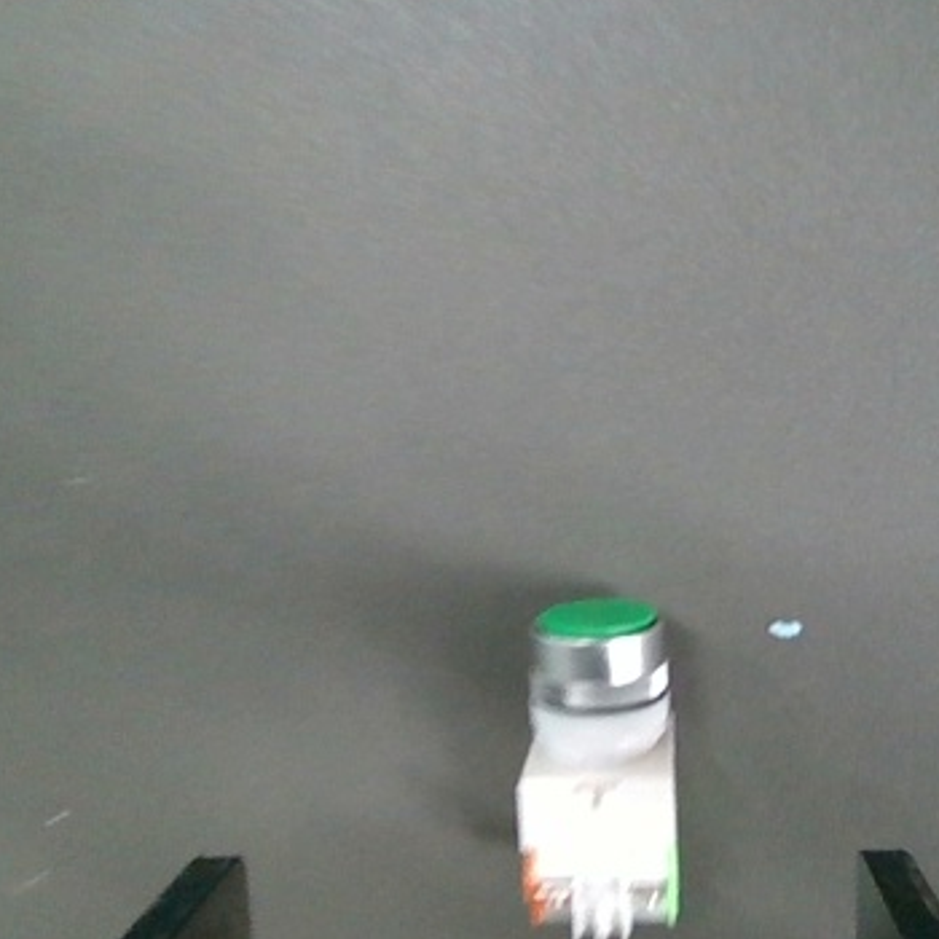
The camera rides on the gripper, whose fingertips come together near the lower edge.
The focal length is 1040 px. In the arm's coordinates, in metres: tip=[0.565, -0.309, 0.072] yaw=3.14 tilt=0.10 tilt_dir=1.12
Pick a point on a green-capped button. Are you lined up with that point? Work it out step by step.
Green-capped button: pixel (596, 771)
Where the gripper would land: (579, 808)
Error right in the image ≈ 0.003 m
Error up in the image ≈ 0.007 m
Image right, in the arm's axes = (cos(yaw), sin(yaw)) = (cos(3.14), sin(3.14)) = (-1.000, 0.002)
Image up, in the arm's axes = (-sin(yaw), cos(yaw)) = (-0.002, -1.000)
Move = error right · image right + error up · image up = 0.003 · (-1.000, 0.002) + 0.007 · (-0.002, -1.000) = (-0.003, -0.007) m
New position = tip + move = (0.565, -0.309) + (-0.003, -0.007) = (0.562, -0.316) m
Length of the move = √((-0.003)² + (-0.007)²) = 0.008 m
Lined up (within 0.02 m)? 0.008 < 0.02, so yes
